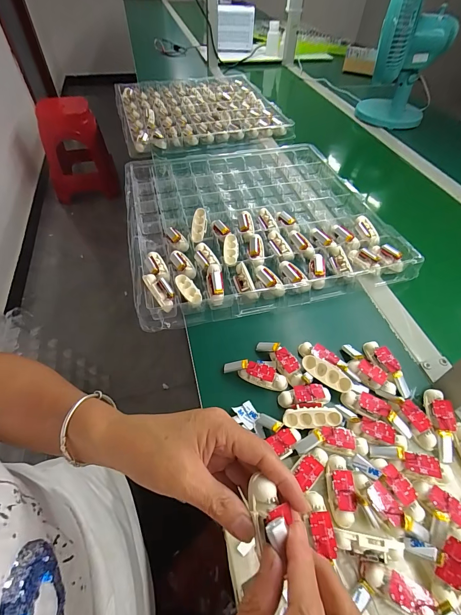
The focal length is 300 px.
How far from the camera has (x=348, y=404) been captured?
1.236 feet

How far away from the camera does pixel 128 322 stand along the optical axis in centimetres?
131.0

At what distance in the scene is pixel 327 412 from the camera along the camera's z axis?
1.154 feet

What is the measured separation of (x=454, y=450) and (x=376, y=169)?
1.07 m

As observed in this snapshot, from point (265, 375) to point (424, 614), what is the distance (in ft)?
0.81

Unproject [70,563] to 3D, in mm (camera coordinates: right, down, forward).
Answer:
(-137, 220, 261)

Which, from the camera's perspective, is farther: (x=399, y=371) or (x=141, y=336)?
(x=141, y=336)

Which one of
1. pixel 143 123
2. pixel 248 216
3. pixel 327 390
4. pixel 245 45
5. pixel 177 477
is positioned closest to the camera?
pixel 177 477

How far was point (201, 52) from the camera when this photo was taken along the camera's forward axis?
1.51 m

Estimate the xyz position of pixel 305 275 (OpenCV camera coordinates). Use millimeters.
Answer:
(122, -52, 497)

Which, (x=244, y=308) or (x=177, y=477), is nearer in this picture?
(x=177, y=477)

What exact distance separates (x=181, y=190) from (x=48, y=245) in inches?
51.52

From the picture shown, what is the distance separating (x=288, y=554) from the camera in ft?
0.60

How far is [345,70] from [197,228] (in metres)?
1.28

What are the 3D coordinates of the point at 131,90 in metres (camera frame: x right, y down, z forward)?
(-0.327, -0.719, 1.010)

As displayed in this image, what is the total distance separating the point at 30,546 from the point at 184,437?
14.0cm

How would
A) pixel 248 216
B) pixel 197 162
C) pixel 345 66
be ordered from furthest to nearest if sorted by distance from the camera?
pixel 345 66 → pixel 197 162 → pixel 248 216

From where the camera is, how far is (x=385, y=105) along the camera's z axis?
986 mm

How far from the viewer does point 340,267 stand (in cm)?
51.0

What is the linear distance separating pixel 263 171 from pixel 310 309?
401mm

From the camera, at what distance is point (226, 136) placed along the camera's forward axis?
0.84 meters

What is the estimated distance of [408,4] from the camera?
2.422 ft

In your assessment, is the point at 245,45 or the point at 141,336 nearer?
the point at 141,336
